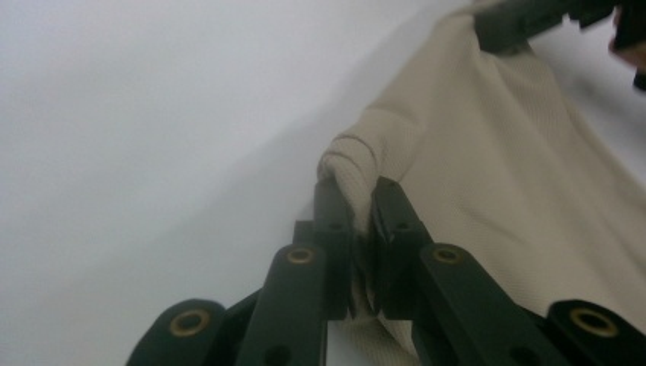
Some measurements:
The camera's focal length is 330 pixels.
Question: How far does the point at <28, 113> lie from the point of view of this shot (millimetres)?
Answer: 110

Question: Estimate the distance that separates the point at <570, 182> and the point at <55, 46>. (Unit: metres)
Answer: 0.250

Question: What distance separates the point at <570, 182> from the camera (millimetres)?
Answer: 182

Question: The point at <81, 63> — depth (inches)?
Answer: 4.9

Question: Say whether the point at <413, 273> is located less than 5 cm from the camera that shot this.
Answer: No.

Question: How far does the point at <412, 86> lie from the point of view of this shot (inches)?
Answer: 5.9

